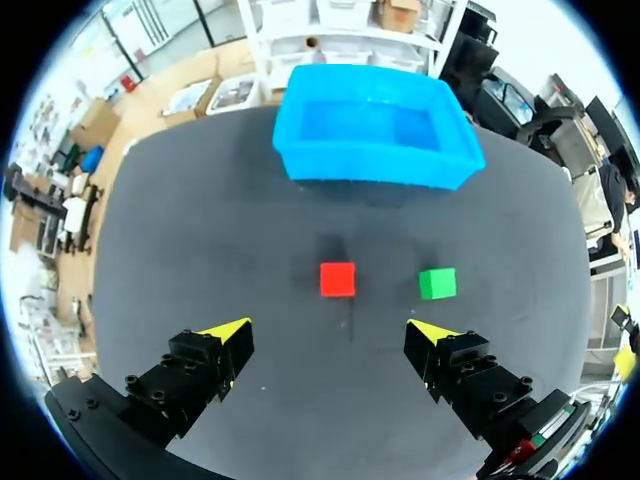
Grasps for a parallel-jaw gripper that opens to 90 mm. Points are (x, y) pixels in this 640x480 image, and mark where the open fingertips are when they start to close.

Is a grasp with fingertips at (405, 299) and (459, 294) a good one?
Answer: Yes

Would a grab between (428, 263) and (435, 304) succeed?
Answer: Yes

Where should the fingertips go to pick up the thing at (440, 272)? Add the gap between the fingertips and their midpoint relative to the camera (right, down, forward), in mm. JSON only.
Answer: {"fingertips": [[423, 258], [441, 309]], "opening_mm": 62, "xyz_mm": [114, 43, 209]}

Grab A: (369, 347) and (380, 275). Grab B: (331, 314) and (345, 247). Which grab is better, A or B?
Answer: B

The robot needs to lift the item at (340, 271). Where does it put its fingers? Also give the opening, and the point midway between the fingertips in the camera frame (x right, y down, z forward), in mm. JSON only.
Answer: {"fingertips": [[310, 280], [362, 280]], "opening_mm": 52, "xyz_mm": [8, 36, 210]}

